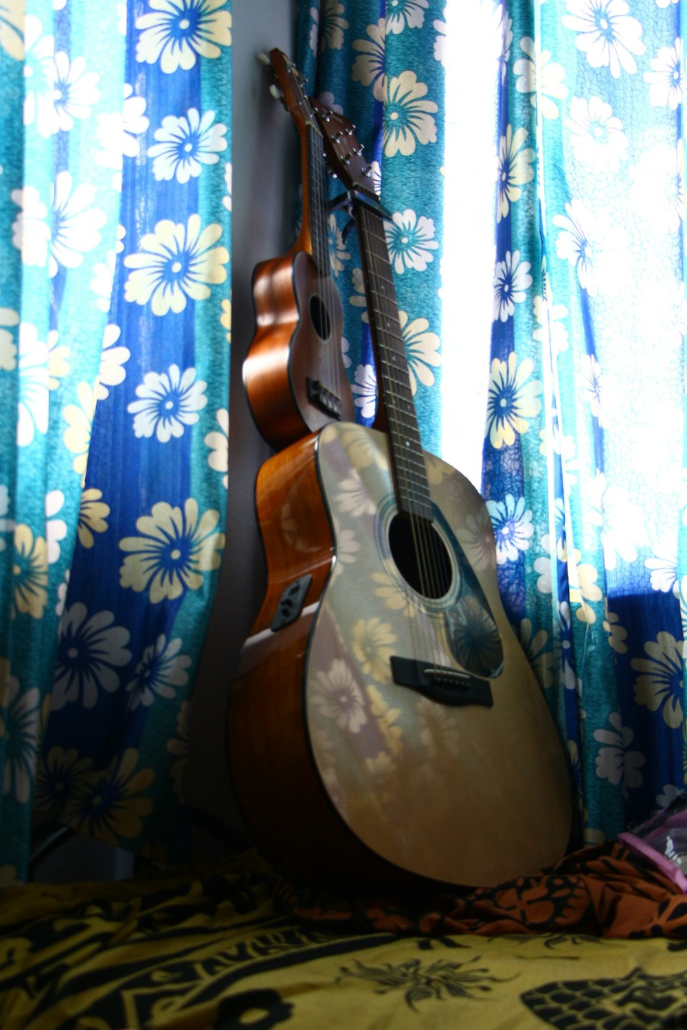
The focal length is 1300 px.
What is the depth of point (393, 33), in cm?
210.7
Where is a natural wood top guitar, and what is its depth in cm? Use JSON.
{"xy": [389, 649], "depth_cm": 152.8}
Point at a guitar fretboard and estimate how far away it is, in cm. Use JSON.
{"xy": [392, 367], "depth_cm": 182.2}
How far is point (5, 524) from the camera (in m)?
1.407
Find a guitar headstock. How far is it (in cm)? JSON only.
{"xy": [344, 150], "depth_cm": 198.5}
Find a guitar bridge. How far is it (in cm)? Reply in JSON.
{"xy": [442, 682], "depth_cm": 155.0}
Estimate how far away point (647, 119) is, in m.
1.967
